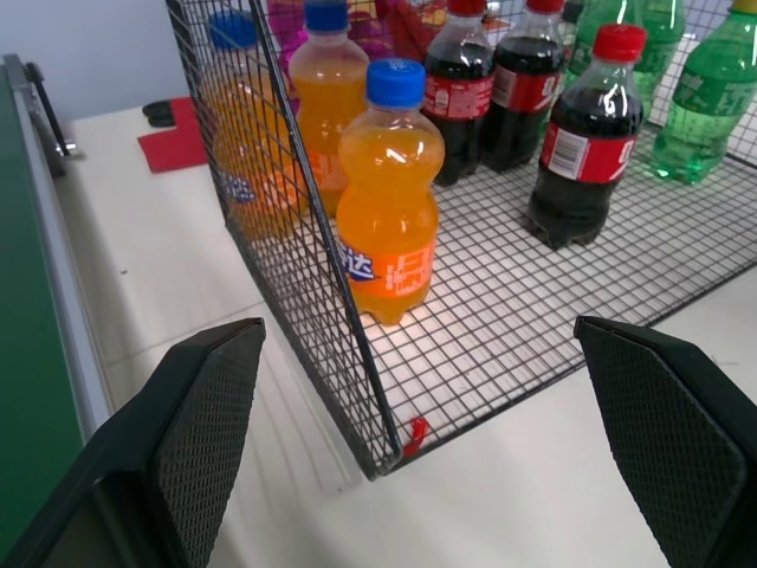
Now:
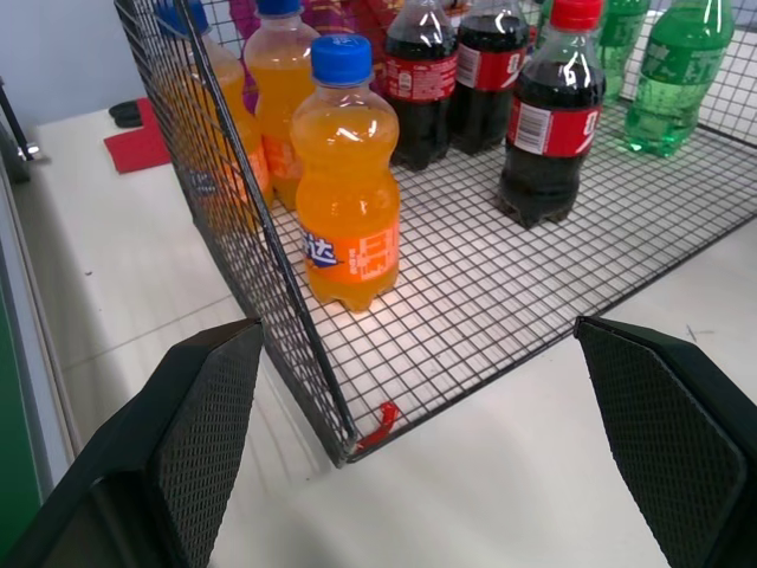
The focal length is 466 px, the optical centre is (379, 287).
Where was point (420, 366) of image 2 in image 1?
[449, 382]
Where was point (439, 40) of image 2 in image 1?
[478, 61]
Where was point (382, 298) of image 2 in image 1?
[412, 313]
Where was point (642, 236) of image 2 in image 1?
[668, 263]
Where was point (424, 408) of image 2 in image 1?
[453, 425]
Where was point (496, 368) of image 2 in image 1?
[524, 389]
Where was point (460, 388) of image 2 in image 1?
[489, 407]
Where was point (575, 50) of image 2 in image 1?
[616, 80]
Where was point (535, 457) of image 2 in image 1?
[561, 479]
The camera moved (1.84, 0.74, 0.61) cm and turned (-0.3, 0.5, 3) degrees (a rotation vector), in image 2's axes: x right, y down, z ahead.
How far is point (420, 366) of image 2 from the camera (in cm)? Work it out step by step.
Same point in image 1: (449, 382)
Lens distortion: small
Without the rotation = (449, 382) rotated by (0.3, -0.5, -3) degrees = (450, 376)
Shift in x = 450 − 420 = 30 px
Pixels from centre = 450 − 379 = 71 px
Depth = (focal length × move right − pixels from centre × move ahead) ÷ shift = (466 × 1.84 − 71 × 0.61) ÷ 30 = (857.44 − 43.31) ÷ 30 = 814.13 ÷ 30 = 27.1 cm
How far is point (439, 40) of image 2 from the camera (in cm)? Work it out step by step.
Same point in image 1: (478, 61)
Lens distortion: small
Without the rotation = (478, 61) rotated by (0.3, -0.5, -3) degrees = (462, 54)
Shift in x = 462 − 439 = 23 px
Pixels from centre = 462 − 379 = 83 px
Depth = (focal length × move right − pixels from centre × move ahead) ÷ shift = (466 × 1.84 − 83 × 0.61) ÷ 23 = (857.44 − 50.63) ÷ 23 = 806.81 ÷ 23 = 35.1 cm
